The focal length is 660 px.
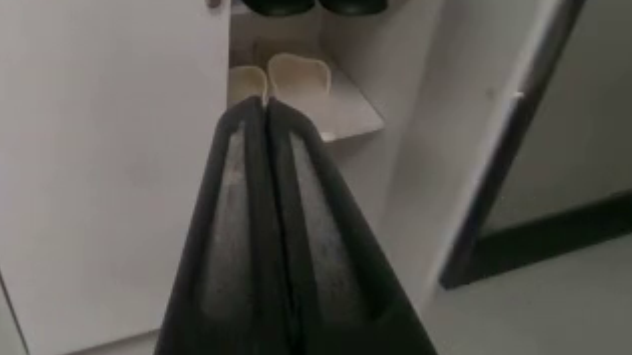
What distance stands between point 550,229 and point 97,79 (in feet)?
3.045

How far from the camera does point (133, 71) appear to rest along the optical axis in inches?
23.25

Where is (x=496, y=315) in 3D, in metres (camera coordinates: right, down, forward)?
(0.314, 0.246, 1.257)

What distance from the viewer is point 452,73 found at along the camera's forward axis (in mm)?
792

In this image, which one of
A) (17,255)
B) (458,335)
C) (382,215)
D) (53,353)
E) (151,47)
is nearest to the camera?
(151,47)

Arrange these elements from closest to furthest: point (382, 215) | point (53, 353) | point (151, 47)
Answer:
point (151, 47)
point (53, 353)
point (382, 215)

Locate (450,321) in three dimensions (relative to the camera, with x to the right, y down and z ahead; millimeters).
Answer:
(230, 255, 1233)

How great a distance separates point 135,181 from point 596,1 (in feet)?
1.941

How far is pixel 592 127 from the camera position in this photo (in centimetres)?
105.9

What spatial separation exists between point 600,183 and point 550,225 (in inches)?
4.26

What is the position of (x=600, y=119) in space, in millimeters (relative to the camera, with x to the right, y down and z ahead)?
(417, -89, 1056)

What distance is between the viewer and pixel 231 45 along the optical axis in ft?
3.205

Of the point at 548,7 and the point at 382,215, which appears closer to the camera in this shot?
the point at 548,7

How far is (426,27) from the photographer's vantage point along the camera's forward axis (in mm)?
798

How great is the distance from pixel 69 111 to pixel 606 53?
712 millimetres

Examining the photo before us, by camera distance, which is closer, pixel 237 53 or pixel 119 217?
pixel 119 217

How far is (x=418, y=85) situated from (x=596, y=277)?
704 mm

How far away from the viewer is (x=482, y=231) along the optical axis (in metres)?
1.138

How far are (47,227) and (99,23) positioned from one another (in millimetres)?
260

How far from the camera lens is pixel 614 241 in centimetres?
140.7

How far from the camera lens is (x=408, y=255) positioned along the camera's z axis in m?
1.006

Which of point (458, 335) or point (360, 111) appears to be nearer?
point (360, 111)

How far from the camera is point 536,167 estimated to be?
1.073 m
